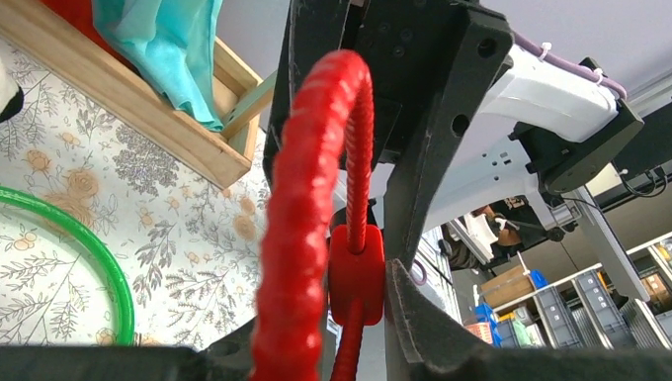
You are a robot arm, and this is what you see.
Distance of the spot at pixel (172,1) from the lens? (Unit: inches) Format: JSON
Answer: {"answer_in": 17.8}
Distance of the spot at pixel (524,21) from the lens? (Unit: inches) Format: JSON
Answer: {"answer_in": 27.7}
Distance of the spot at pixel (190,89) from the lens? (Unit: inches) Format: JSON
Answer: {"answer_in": 21.1}
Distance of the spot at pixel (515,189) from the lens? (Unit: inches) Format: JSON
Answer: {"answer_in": 19.2}
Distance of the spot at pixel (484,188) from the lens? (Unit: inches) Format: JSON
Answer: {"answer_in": 19.1}
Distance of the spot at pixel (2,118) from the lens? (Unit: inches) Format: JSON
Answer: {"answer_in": 14.7}
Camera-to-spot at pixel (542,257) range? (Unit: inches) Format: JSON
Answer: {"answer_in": 168.5}
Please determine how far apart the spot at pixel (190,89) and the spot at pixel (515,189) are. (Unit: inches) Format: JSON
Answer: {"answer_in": 16.1}
